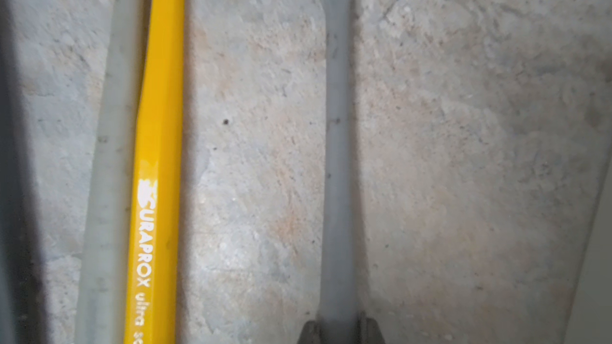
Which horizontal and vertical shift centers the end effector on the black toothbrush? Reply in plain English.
9.8 centimeters to the left and 1.3 centimeters up should do it.
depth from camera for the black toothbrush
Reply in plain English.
The black toothbrush sits about 9.4 centimeters away.
